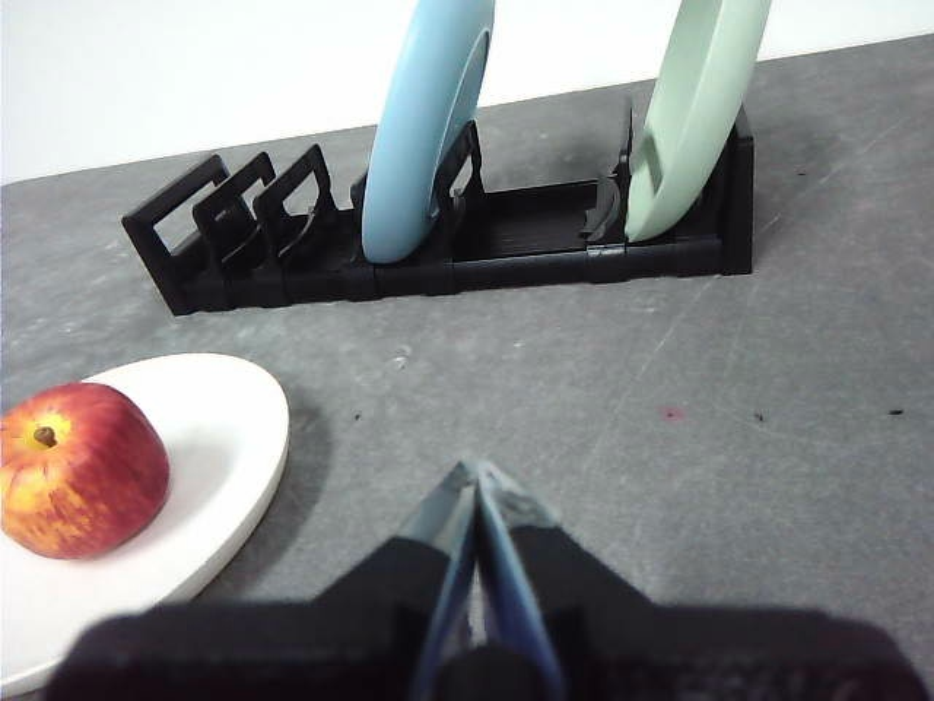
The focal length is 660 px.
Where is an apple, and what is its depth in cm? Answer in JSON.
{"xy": [85, 460], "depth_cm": 26.8}
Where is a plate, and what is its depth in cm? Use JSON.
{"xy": [215, 409], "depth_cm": 36.1}
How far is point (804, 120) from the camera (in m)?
0.534
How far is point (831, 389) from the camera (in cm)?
29.3
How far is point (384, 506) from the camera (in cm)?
29.4
